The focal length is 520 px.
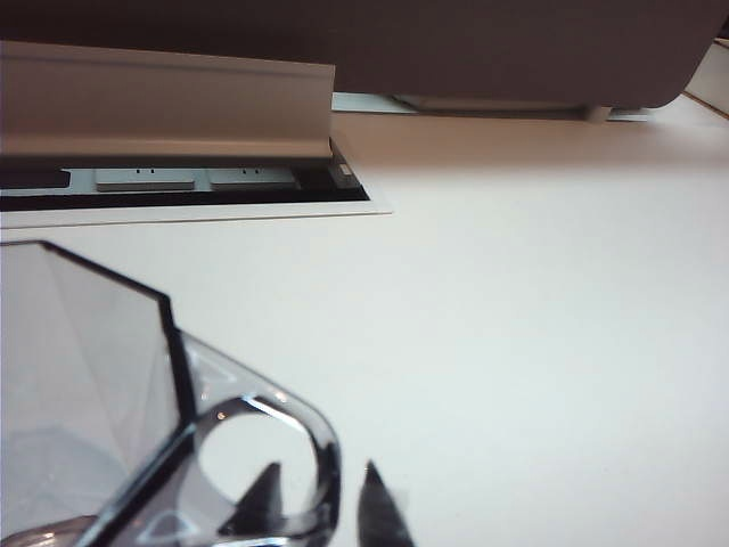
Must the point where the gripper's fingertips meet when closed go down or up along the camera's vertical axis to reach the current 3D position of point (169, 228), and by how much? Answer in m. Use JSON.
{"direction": "up", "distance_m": 0.064}

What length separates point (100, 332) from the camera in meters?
0.224

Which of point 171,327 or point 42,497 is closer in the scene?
point 42,497

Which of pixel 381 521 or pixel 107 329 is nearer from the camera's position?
pixel 381 521

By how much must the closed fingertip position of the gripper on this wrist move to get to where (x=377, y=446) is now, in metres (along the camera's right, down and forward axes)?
(0.011, 0.030, 0.111)

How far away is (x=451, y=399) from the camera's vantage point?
0.762 ft

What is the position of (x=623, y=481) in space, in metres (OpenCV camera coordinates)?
(0.104, 0.086, 0.216)

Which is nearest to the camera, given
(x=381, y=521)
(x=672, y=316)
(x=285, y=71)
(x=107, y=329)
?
(x=381, y=521)

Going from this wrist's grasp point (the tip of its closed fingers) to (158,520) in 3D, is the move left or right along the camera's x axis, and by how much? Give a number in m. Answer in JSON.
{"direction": "left", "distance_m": 0.061}

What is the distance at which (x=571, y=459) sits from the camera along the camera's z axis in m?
0.220

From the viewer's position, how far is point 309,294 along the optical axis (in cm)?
26.8

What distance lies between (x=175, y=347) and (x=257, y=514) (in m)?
0.160

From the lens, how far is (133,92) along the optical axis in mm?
342

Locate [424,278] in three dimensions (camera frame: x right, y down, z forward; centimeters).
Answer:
(2.9, 0.2, 29.8)

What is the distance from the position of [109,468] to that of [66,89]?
0.844ft

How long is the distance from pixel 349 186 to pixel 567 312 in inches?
6.60

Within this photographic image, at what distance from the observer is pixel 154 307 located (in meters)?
0.241

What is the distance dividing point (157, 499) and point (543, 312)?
0.703 ft

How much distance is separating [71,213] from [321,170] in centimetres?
16.3

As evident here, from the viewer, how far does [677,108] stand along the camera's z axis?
696 mm

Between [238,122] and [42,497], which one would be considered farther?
[238,122]

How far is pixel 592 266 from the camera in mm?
344

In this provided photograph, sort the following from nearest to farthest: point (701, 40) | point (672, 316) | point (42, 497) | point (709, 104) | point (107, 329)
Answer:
1. point (42, 497)
2. point (107, 329)
3. point (672, 316)
4. point (701, 40)
5. point (709, 104)

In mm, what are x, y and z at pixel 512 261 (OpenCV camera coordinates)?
(88, -9, 330)

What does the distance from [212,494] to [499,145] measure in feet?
1.294

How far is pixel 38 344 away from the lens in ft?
0.697

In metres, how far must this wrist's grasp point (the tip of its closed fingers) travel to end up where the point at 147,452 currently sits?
0.119
